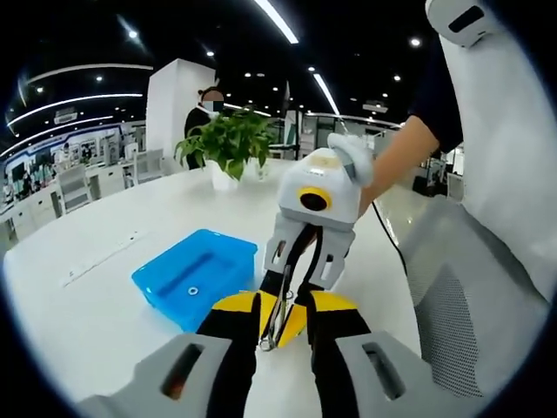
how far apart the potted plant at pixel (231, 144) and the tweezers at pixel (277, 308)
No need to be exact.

distance from the potted plant at pixel (231, 144) to the tweezers at pixel (277, 308) is roughly 571 mm

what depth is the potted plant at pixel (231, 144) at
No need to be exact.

The potted plant at pixel (231, 144) sits 593 mm from the camera.

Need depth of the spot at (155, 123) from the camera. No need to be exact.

The estimated depth of the spot at (155, 123) from the camera is 2543 mm.

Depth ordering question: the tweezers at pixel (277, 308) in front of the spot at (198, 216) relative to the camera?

Yes.

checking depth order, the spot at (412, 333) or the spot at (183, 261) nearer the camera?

The nearer to the camera, of the spot at (412, 333) and the spot at (183, 261), is the spot at (412, 333).

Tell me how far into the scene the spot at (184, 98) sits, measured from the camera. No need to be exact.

From where the picture was taken, the spot at (184, 98) is about 2479 mm away.

